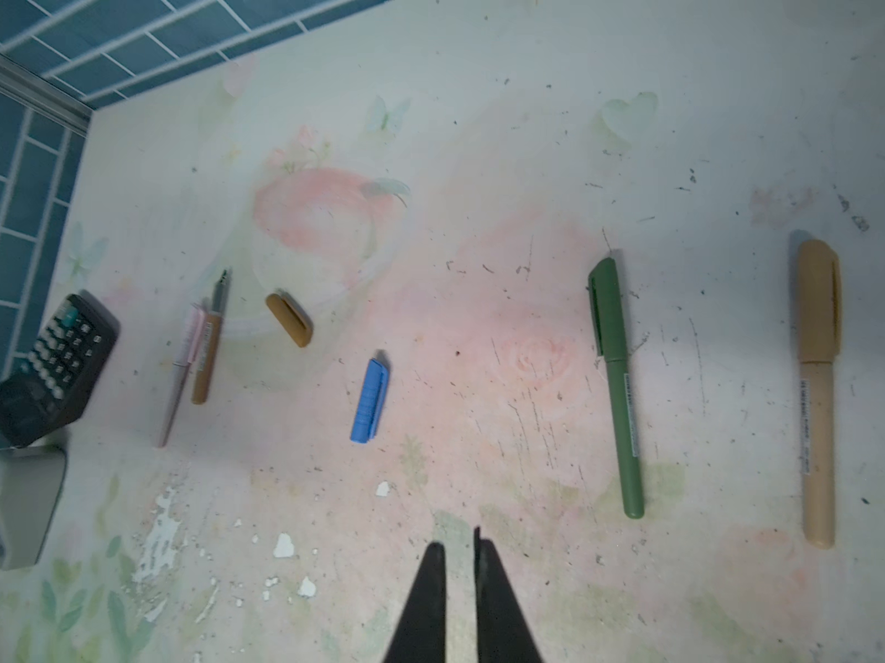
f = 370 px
(1) If the pale pink pen @ 197,316 were put where the green pen @ 606,302 is and the green pen @ 606,302 where the pale pink pen @ 197,316 is, would the green pen @ 606,302 be moving toward the camera?
A) no
B) yes
Solution: A)
(2) To keep clear of the gold pen @ 816,261, should the operator jog the gripper to the right or left, as seen in the camera image?
A) right
B) left
Solution: B)
(3) If the robot grabbed the gold pen @ 816,261 when it meant to grab the green pen @ 606,302, did it err to the left or right?
A) left
B) right
Solution: B)
(4) Raising the minimum range of a depth filter until one of the blue pen cap @ 374,390 or the gold pen @ 816,261 is dropped, which goes first?
A) the blue pen cap
B) the gold pen
Solution: B)
(5) Which word, right or left, makes 'the green pen @ 606,302 is not to the ___ of the gripper' false from the camera's view?
A) left
B) right
Solution: B)
(6) If the pale pink pen @ 197,316 is ranked as more distant from the camera than the green pen @ 606,302, is that ranking correct or wrong?
A) correct
B) wrong
Solution: A)
